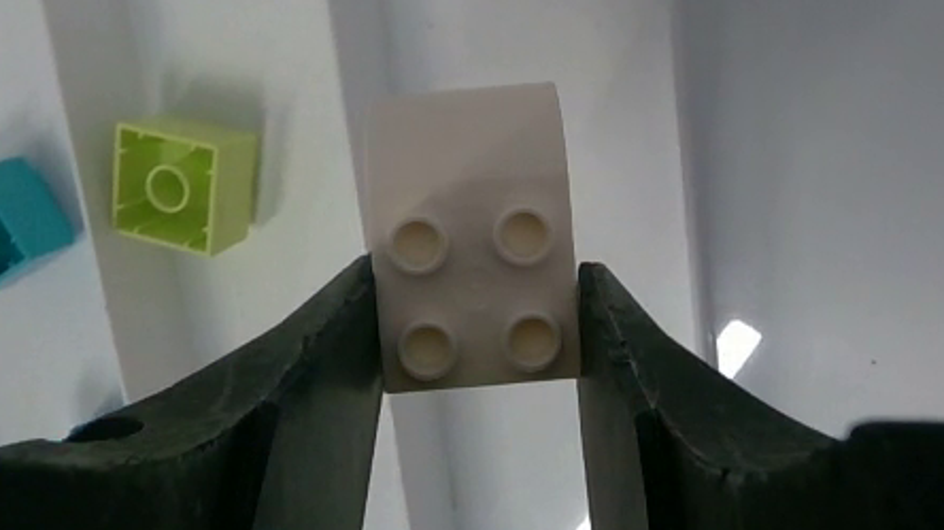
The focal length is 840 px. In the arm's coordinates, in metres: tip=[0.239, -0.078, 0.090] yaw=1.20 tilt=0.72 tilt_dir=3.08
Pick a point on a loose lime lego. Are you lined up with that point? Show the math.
Loose lime lego: at (183, 186)
Spot straight below the gripper: (482, 282)
Offset right in the picture ≈ -0.101 m
Offset up in the picture ≈ 0.001 m
Picture right, in the arm's axes = (cos(yaw), sin(yaw)) = (cos(1.20), sin(1.20)) = (0.362, 0.932)
Picture up, in the arm's axes = (-sin(yaw), cos(yaw)) = (-0.932, 0.362)
Move = offset right * picture right + offset up * picture up = -0.101 * (0.362, 0.932) + 0.001 * (-0.932, 0.362) = (-0.037, -0.094) m
Target = tip + move = (0.239, -0.078) + (-0.037, -0.094) = (0.202, -0.172) m
Length of the move = sqrt((-0.037)^2 + (-0.094)^2) = 0.101 m
Lined up (within 0.02 m)? 0.101 >= 0.02, so no
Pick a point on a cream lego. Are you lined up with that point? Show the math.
Cream lego: at (470, 216)
Spot straight below the gripper: (482, 282)
Offset right in the picture ≈ 0.002 m
Offset up in the picture ≈ 0.015 m
Picture right, in the arm's axes = (cos(yaw), sin(yaw)) = (cos(1.20), sin(1.20)) = (0.362, 0.932)
Picture up, in the arm's axes = (-sin(yaw), cos(yaw)) = (-0.932, 0.362)
Move = offset right * picture right + offset up * picture up = 0.002 * (0.362, 0.932) + 0.015 * (-0.932, 0.362) = (-0.013, 0.007) m
Target = tip + move = (0.239, -0.078) + (-0.013, 0.007) = (0.226, -0.071) m
Length of the move = sqrt((-0.013)^2 + 0.007^2) = 0.015 m
Lined up (within 0.02 m)? 0.015 < 0.02, so yes
